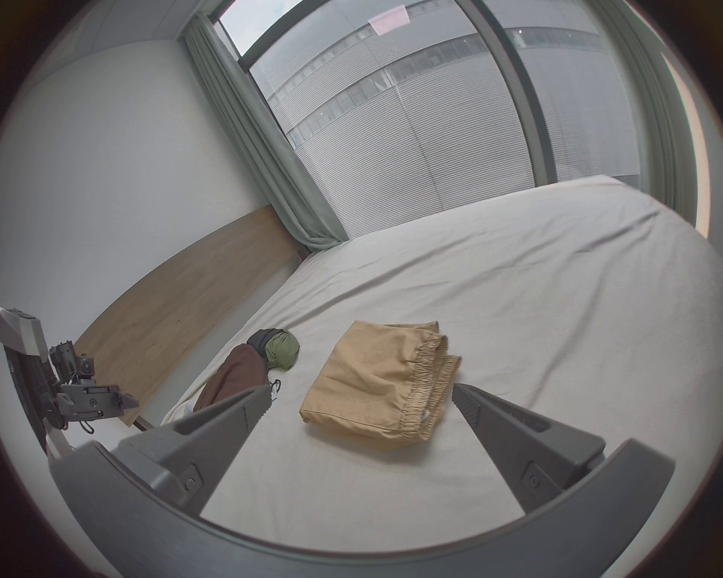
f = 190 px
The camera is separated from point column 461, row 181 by 0.97 m.
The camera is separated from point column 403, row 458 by 0.21 m.
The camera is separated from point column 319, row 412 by 0.28 m.
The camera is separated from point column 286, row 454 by 0.28 m.
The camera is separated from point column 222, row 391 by 0.43 m.
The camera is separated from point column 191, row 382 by 0.66 m.
